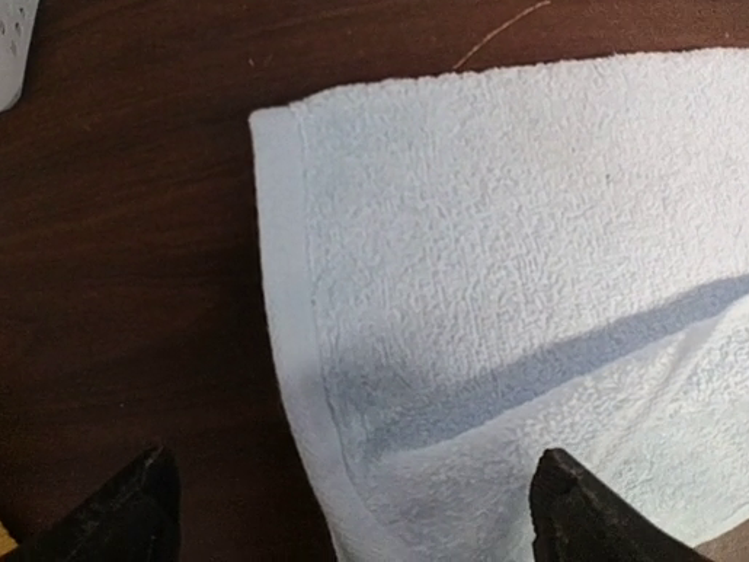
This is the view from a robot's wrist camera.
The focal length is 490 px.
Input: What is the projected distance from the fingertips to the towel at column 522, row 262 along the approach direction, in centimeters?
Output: 5.4cm
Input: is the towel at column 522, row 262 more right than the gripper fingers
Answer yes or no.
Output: yes
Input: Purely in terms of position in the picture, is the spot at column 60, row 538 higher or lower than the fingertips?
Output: lower
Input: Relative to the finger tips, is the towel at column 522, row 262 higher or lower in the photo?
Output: higher
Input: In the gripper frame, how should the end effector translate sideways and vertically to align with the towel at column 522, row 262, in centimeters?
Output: right by 4.7cm, then up by 2.3cm
